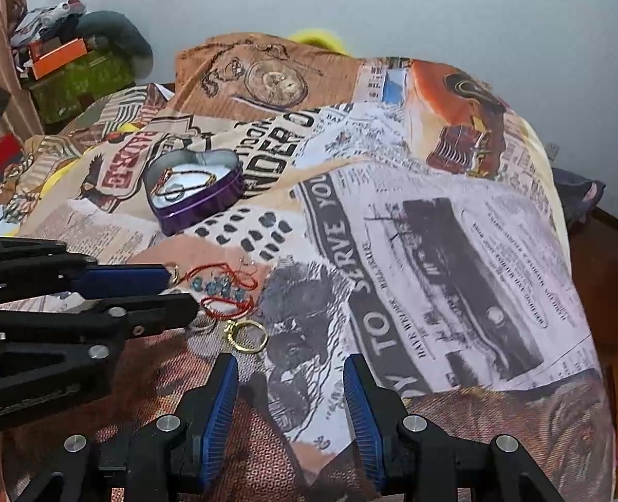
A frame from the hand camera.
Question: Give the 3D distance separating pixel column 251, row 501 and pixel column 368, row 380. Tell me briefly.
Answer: My estimate is 62 mm.

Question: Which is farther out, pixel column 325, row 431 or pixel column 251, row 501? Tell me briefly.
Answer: I'd go with pixel column 325, row 431.

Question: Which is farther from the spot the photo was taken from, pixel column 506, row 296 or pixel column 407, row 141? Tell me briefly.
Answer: The farther one is pixel column 407, row 141.

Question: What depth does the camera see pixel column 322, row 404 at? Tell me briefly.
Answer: I'd estimate 129 mm.

